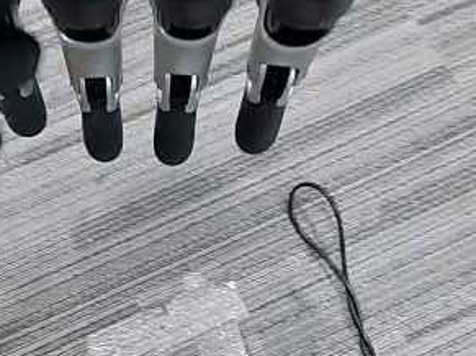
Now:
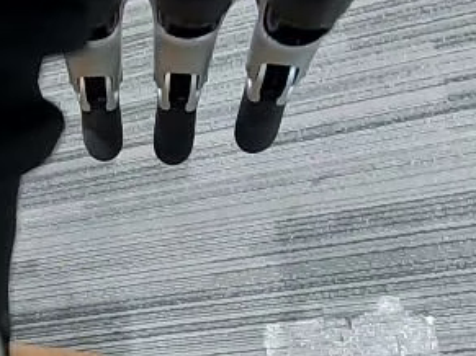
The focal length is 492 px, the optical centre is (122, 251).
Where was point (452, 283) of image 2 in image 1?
[241, 245]
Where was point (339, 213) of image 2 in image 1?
[128, 205]
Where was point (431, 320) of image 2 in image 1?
[233, 285]
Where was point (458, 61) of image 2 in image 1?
hidden
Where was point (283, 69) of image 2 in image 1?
on the gripper
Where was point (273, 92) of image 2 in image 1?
on the gripper
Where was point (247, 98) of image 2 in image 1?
on the gripper
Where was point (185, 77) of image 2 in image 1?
on the gripper
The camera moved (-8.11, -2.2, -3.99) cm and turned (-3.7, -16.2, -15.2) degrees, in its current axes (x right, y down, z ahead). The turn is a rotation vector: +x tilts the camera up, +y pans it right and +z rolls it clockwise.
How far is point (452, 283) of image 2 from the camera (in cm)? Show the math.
Same point in image 1: (241, 245)
Lens distortion: small
Without the rotation = (241, 245) rotated by (3.7, 16.2, 15.2) degrees = (404, 266)
Parallax in x = 404 - 452 = -48 px
Pixels from centre = 404 - 122 = 282 px
Depth = (focal length * move right - pixels from centre * move ahead) / parallax = (492 * (-8.11) - 282 * (-3.99)) / (-48) = (-3990.12 - (-1125.18)) / (-48) = -2864.94 / (-48) = 59.7 cm
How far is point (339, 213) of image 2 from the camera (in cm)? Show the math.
Same point in image 1: (128, 205)
Lens distortion: small
Without the rotation = (128, 205) rotated by (3.7, 16.2, 15.2) degrees = (288, 192)
Parallax in x = 288 - 339 = -51 px
Pixels from centre = 288 - 122 = 166 px
Depth = (focal length * move right - pixels from centre * move ahead) / parallax = (492 * (-8.11) - 166 * (-3.99)) / (-51) = (-3990.12 - (-662.34)) / (-51) = -3327.78 / (-51) = 65.3 cm
